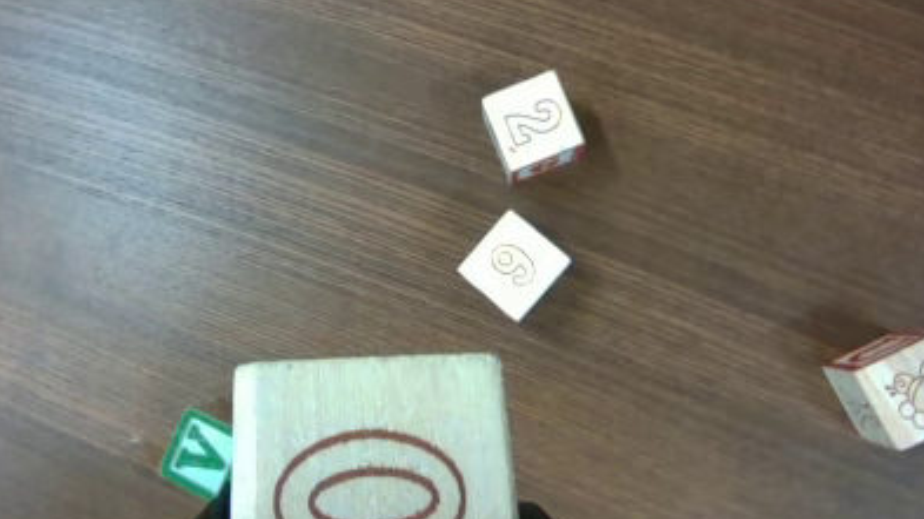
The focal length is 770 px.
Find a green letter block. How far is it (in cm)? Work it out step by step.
Location: (198, 454)
Opposite edges: (185, 487), (217, 422)
Apparent size = sqrt((217 - 185)**2 + (487 - 422)**2) = 72 px
Actual size ~ 2.8 cm
Depth = focal length * actual size / apparent size = 770 * 2.8 / 72 = 29.9 cm
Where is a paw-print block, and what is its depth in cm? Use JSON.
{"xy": [901, 388], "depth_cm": 25.6}
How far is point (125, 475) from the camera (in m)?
0.33
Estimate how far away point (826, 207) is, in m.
0.29
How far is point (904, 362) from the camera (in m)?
0.26
